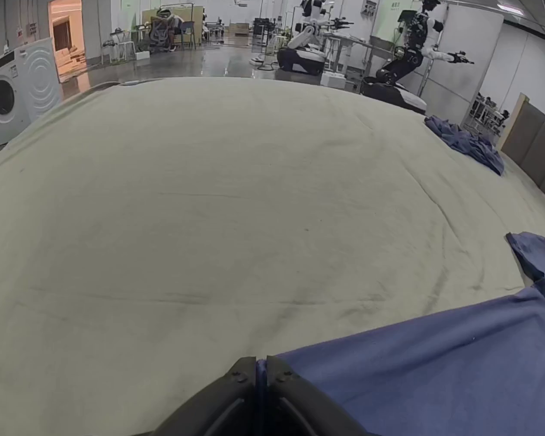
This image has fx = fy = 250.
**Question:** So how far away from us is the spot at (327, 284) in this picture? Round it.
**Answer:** 23 centimeters

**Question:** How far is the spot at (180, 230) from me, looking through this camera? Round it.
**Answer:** 28 centimeters

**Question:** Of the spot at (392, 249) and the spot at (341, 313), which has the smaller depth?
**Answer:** the spot at (341, 313)

